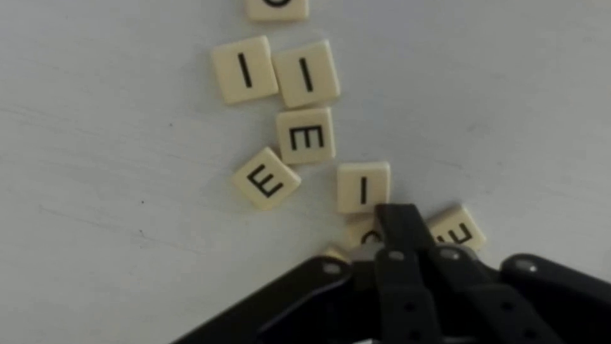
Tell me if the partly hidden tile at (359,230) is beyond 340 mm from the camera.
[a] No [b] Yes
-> a
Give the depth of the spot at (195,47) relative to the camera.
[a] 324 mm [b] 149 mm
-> b
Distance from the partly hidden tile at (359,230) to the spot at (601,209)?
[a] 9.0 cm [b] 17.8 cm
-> a
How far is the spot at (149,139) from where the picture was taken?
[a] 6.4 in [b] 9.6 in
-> a
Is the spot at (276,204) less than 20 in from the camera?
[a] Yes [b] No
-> a
